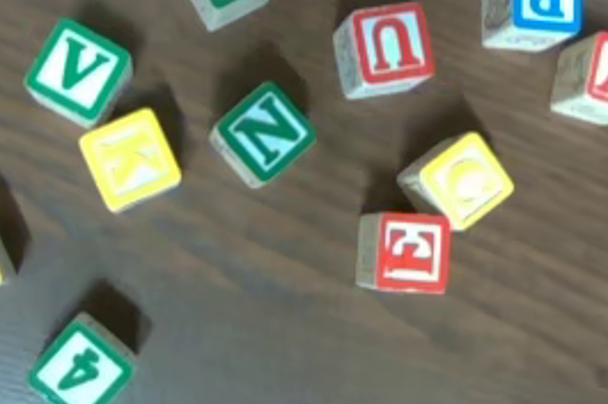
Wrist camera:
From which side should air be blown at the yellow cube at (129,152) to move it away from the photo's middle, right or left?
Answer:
right
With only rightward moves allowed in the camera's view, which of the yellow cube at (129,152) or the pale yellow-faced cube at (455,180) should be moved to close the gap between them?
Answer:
the yellow cube
